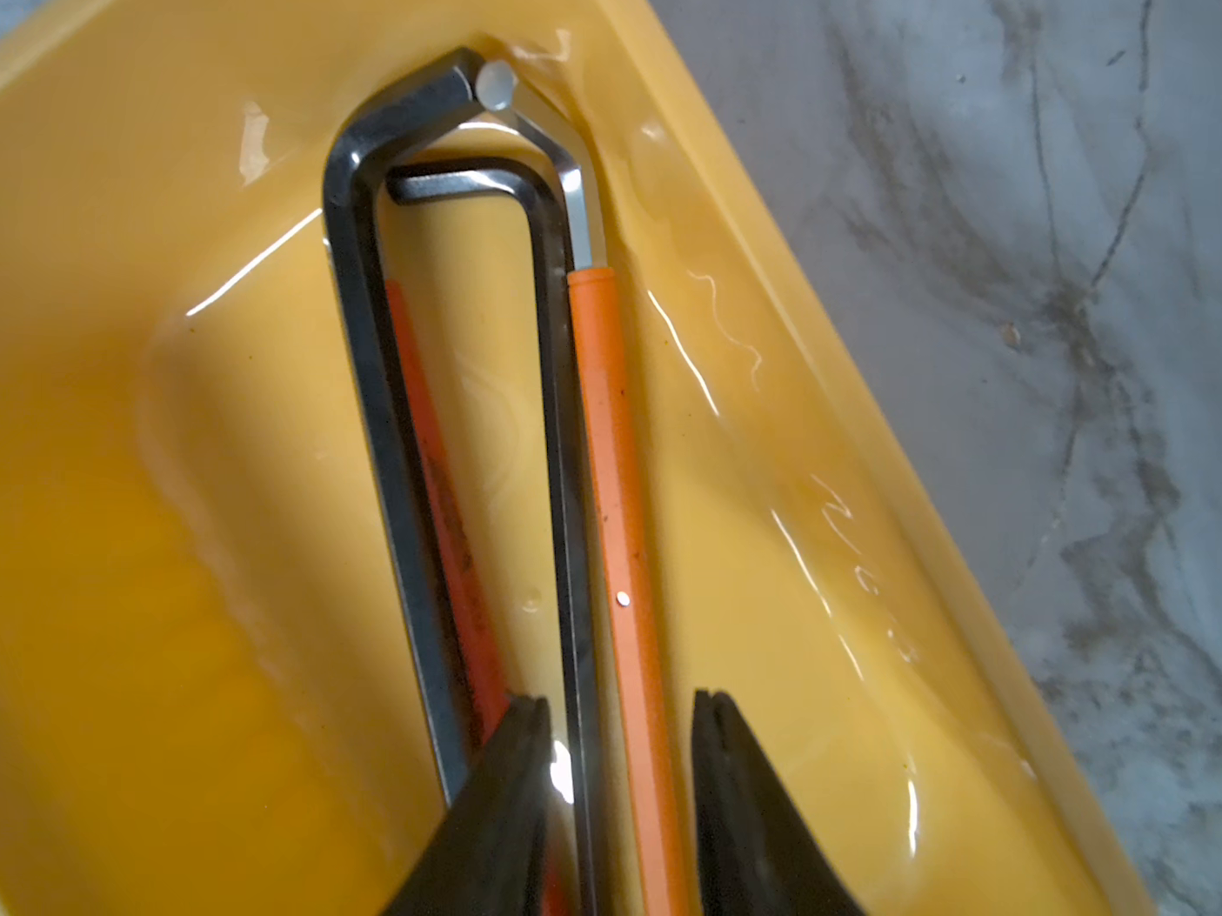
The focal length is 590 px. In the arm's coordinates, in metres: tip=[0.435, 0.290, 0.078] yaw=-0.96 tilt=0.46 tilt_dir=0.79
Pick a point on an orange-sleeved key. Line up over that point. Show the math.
Orange-sleeved key: at (624, 506)
Where the gripper would land: (643, 621)
Offset right in the picture: about -0.004 m
Offset up in the picture: about 0.025 m
Picture right, in the arm's axes = (cos(yaw), sin(yaw)) = (cos(-0.96), sin(-0.96)) = (0.574, -0.819)
Picture up, in the arm's axes = (-sin(yaw), cos(yaw)) = (0.819, 0.574)
Move = offset right * picture right + offset up * picture up = -0.004 * (0.574, -0.819) + 0.025 * (0.819, 0.574) = (0.018, 0.018) m
Target = tip + move = (0.435, 0.290) + (0.018, 0.018) = (0.453, 0.308) m
Distance to move = sqrt(0.018^2 + 0.018^2) = 0.025 m
Lined up already (within 0.02 m)? 0.025 >= 0.02, so no
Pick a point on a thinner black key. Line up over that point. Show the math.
Thinner black key: at (557, 380)
Where the gripper would land: (643, 621)
Offset right in the picture: about -0.021 m
Offset up in the picture: about 0.052 m
Picture right, in the arm's axes = (cos(yaw), sin(yaw)) = (cos(-0.96), sin(-0.96)) = (0.574, -0.819)
Picture up, in the arm's axes = (-sin(yaw), cos(yaw)) = (0.819, 0.574)
Move = offset right * picture right + offset up * picture up = -0.021 * (0.574, -0.819) + 0.052 * (0.819, 0.574) = (0.031, 0.047) m
Target = tip + move = (0.435, 0.290) + (0.031, 0.047) = (0.466, 0.337) m
Distance to move = sqrt(0.031^2 + 0.047^2) = 0.056 m
Lined up already (within 0.02 m)? 0.056 >= 0.02, so no
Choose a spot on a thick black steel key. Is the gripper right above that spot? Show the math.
Thick black steel key: at (380, 416)
Where the gripper would land: (643, 621)
Offset right in the picture: about -0.058 m
Offset up in the picture: about 0.044 m
Picture right, in the arm's axes = (cos(yaw), sin(yaw)) = (cos(-0.96), sin(-0.96)) = (0.574, -0.819)
Picture up, in the arm's axes = (-sin(yaw), cos(yaw)) = (0.819, 0.574)
Move = offset right * picture right + offset up * picture up = -0.058 * (0.574, -0.819) + 0.044 * (0.819, 0.574) = (0.003, 0.073) m
Target = tip + move = (0.435, 0.290) + (0.003, 0.073) = (0.438, 0.363) m
Distance to move = sqrt(0.003^2 + 0.073^2) = 0.073 m
Lined up (within 0.02 m)? 0.073 >= 0.02, so no
